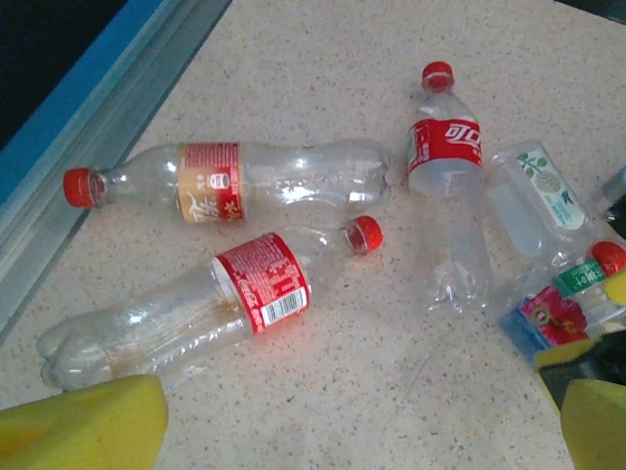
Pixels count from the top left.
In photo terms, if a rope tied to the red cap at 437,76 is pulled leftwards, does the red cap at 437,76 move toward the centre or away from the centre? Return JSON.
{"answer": "toward the centre"}
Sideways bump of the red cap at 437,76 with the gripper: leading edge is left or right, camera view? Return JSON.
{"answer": "right"}
